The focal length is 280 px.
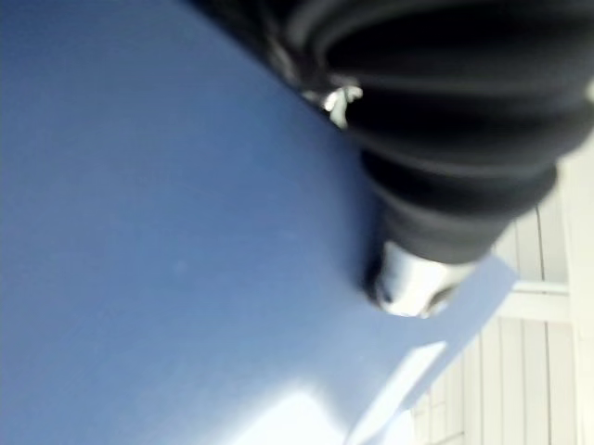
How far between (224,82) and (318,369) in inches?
3.58

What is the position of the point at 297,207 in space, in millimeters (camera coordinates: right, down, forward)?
(-2, -6, 71)

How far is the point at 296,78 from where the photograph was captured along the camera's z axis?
62 mm

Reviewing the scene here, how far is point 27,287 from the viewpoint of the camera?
5.1cm

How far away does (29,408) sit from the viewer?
59 mm

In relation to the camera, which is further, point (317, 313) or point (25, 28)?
point (317, 313)

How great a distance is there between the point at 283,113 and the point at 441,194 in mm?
36

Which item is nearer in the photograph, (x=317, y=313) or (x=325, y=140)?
(x=325, y=140)

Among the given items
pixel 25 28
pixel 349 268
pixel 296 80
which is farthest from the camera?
pixel 349 268

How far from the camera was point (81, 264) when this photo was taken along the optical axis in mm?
54

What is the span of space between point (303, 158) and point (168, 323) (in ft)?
0.166

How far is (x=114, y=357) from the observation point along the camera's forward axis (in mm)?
64

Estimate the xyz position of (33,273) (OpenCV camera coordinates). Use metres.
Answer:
(-0.049, 0.008, 0.050)

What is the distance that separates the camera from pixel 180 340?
0.070 m

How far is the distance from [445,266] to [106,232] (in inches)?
2.85

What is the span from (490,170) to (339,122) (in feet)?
0.128

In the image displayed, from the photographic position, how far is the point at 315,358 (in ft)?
0.312

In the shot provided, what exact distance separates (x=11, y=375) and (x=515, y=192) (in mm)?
101

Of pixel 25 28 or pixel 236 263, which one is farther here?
pixel 236 263

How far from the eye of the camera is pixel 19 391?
0.056m

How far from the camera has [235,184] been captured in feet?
0.204

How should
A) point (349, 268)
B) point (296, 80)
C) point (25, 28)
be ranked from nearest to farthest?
point (25, 28) → point (296, 80) → point (349, 268)

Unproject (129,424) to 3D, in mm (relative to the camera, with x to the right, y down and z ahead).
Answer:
(-46, 51, 73)
